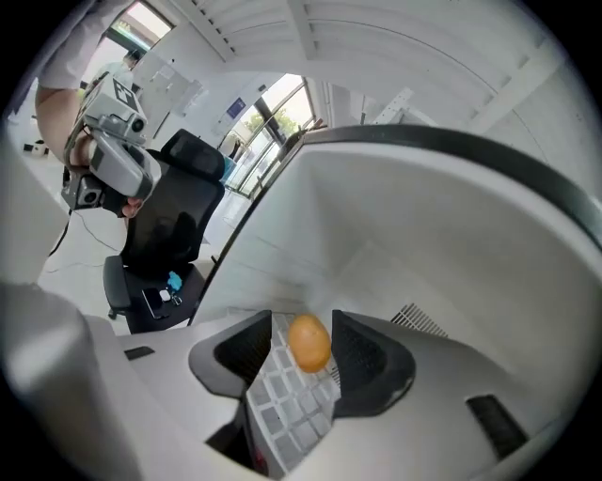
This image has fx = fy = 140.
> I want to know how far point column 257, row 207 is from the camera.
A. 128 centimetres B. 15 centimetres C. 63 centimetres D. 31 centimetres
B
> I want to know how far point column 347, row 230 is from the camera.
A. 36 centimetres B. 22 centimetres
B
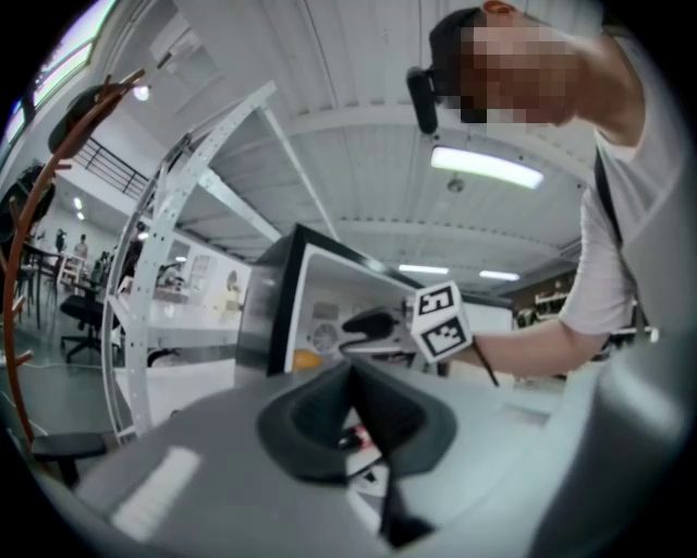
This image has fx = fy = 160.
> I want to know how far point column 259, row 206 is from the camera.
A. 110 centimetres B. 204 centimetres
A
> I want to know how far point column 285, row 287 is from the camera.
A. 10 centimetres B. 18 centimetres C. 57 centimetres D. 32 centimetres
B
